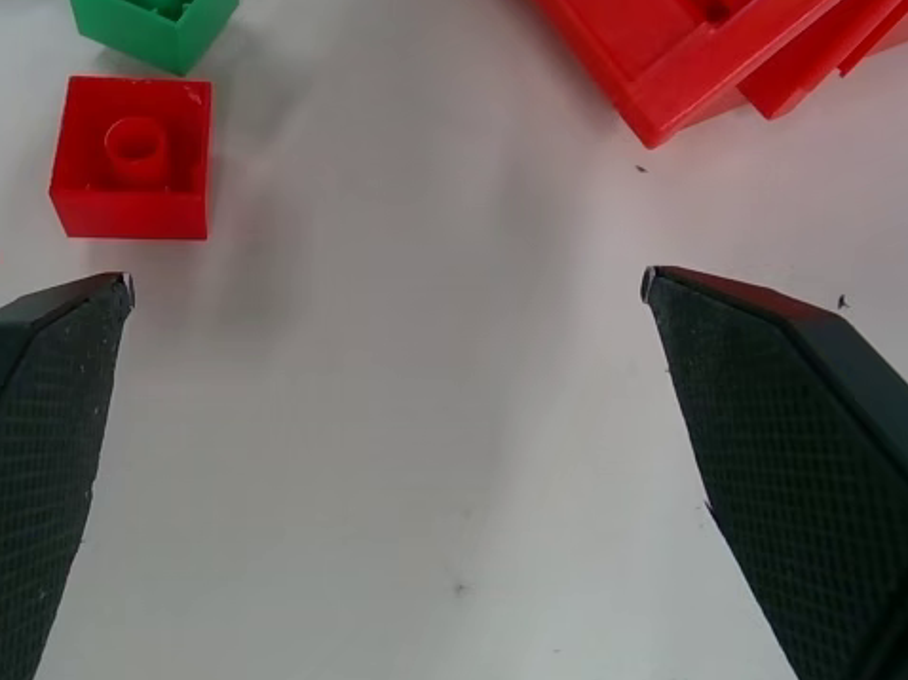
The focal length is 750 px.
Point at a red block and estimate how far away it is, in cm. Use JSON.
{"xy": [130, 171], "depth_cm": 16.0}
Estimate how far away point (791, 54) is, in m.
0.173
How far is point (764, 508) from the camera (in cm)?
7.5
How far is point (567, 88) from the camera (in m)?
0.210
